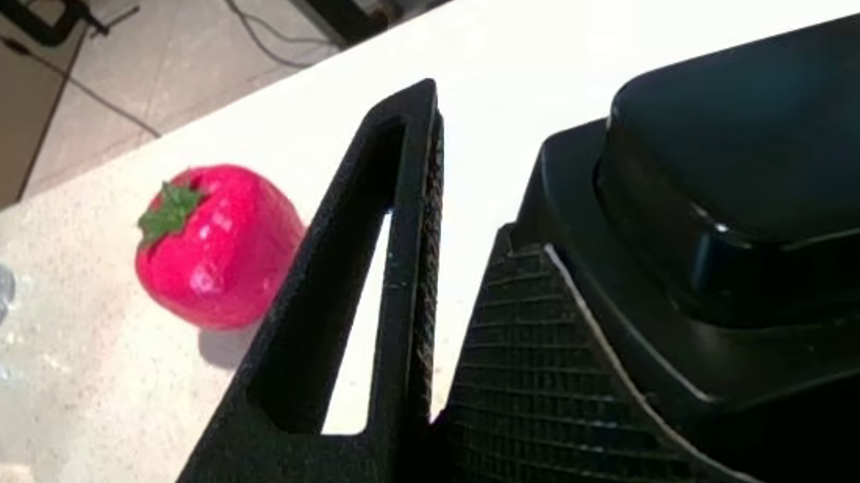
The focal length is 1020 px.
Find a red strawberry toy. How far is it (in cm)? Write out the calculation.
Position in the image: (213, 246)
Endpoints: (173, 315), (258, 174)
Span in the image = sqrt((258 - 173)**2 + (315 - 174)**2) = 165 px
Real span ~ 7.4 cm
Depth = focal length * real span / span in the image = 1020 * 7.4 / 165 = 45.7 cm
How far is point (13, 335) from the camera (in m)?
0.61
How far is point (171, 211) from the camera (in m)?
0.47
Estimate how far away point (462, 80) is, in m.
0.50
